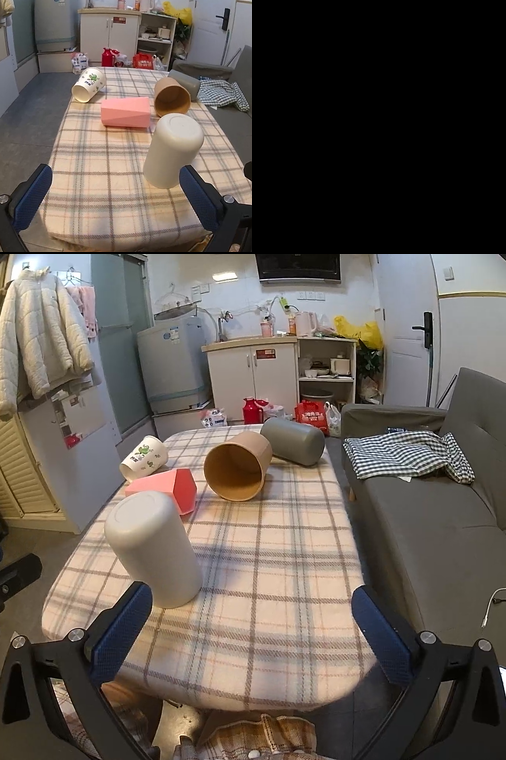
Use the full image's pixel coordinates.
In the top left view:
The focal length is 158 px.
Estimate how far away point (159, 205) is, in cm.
20.5
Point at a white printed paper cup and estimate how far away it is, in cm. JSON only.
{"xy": [89, 84], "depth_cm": 38.0}
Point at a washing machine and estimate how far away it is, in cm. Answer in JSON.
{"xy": [56, 20], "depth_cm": 148.1}
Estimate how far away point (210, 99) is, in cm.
86.9
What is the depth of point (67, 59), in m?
1.795
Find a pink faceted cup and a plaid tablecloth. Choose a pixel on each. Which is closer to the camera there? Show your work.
Pink faceted cup: pixel (126, 112), depth ≈ 30.5 cm
Plaid tablecloth: pixel (111, 176), depth ≈ 24.2 cm
Depths: 24.2 < 30.5
Answer: plaid tablecloth
